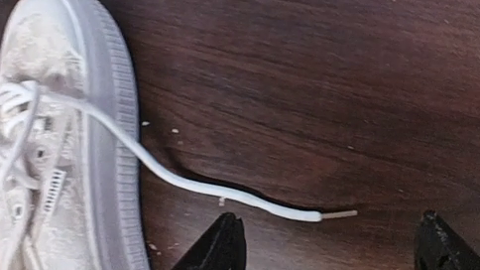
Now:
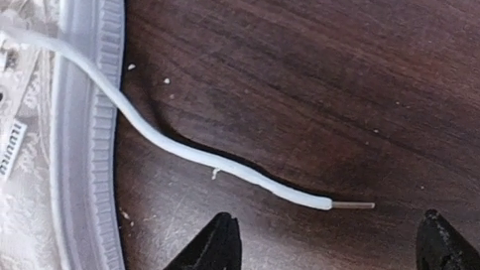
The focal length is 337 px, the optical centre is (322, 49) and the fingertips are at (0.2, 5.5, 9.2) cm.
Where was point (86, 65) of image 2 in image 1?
[107, 120]
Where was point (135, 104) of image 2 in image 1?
[151, 152]
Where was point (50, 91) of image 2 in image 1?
[81, 145]
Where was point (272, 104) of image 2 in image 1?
[261, 138]
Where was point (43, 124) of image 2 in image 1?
[78, 171]
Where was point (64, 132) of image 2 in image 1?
[96, 176]
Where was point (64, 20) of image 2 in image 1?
[87, 89]
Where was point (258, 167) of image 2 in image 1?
[256, 191]
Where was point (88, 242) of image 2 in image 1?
[121, 267]
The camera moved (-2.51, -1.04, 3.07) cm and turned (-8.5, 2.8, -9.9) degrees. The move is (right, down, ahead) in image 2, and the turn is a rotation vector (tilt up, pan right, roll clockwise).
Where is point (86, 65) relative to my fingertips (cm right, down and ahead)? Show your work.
In image 1: (107, 120)
Lens distortion: too large to triangulate
Depth ≈ 11.7 cm
Right of the camera ≈ -9.9 cm
Down from the camera ≈ 0.6 cm
From the fingertips = (right, down, depth) − fingertips = (-9.9, 0.6, 11.7) − (0.2, 5.5, 9.2) = (-10.1, -4.9, 2.5) cm
If I closed now, would that point be between the fingertips? no
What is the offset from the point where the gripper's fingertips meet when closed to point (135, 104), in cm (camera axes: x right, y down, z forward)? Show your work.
In image 1: (151, 152)
Lens distortion: too large to triangulate
Depth ≈ 14.6 cm
Right of the camera ≈ -9.2 cm
Down from the camera ≈ 2.7 cm
From the fingertips = (right, down, depth) − fingertips = (-9.2, 2.7, 14.6) − (0.2, 5.5, 9.2) = (-9.4, -2.8, 5.4) cm
If I closed now, would that point be between the fingertips? no
